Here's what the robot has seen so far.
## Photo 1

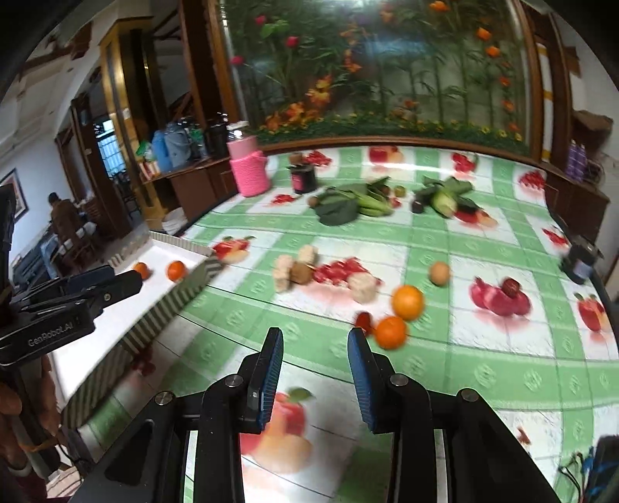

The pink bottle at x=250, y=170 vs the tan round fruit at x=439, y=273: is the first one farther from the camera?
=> yes
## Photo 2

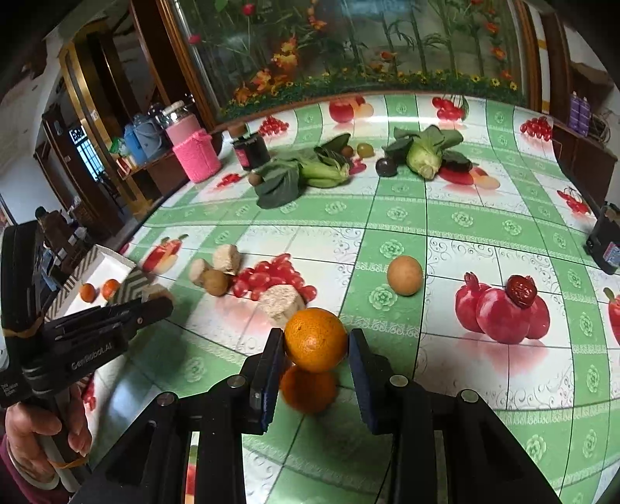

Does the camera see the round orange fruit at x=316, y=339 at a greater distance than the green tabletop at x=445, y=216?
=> no
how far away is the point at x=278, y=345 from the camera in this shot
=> 10.4 cm
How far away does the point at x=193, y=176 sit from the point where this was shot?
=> 43.6 cm
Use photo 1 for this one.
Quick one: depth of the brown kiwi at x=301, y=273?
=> 27.4 cm
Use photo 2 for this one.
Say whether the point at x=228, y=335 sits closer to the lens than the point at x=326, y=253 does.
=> yes
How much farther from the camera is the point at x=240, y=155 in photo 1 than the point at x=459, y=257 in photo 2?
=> 30.9 cm
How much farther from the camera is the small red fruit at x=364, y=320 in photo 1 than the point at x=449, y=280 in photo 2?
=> 5.1 cm
